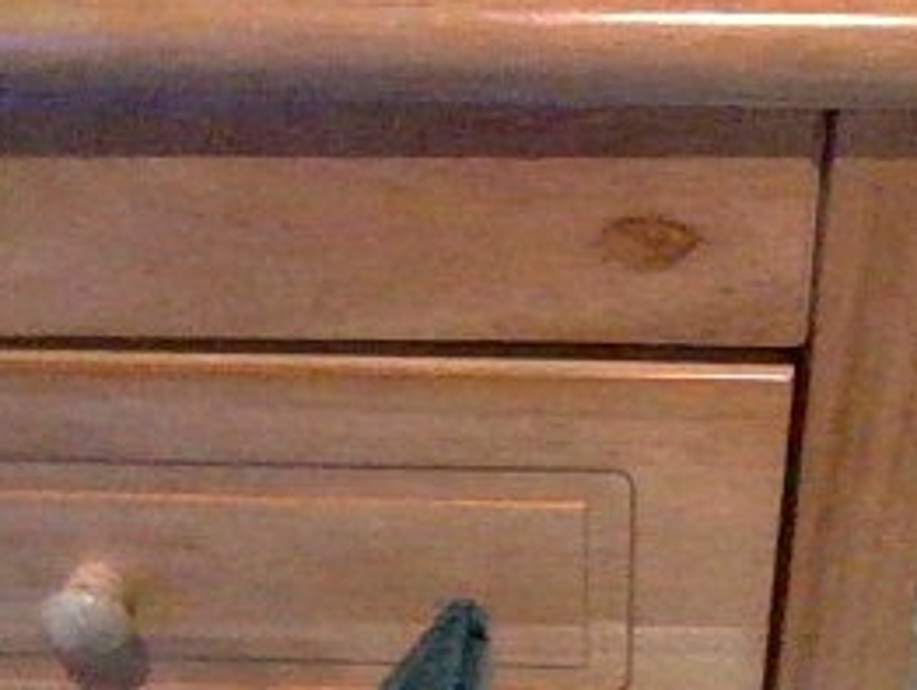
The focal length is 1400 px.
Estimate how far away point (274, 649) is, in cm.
39.8
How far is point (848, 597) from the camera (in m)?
0.382
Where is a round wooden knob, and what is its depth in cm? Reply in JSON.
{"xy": [85, 621], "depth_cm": 37.9}
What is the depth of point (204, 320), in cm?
34.0
